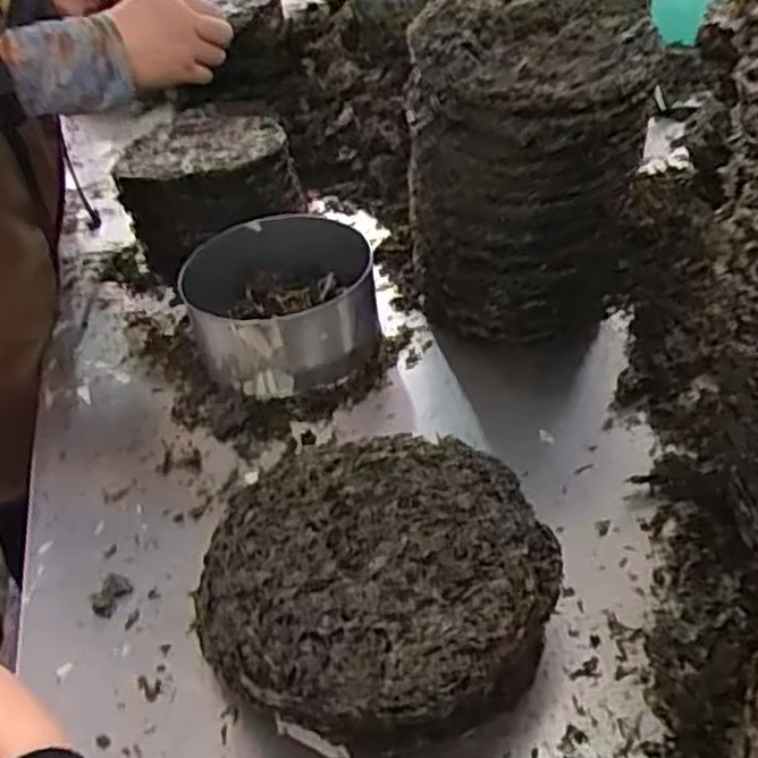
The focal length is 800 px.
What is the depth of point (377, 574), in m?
0.461
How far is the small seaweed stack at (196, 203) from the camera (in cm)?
96.0
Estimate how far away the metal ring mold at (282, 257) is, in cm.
80.7
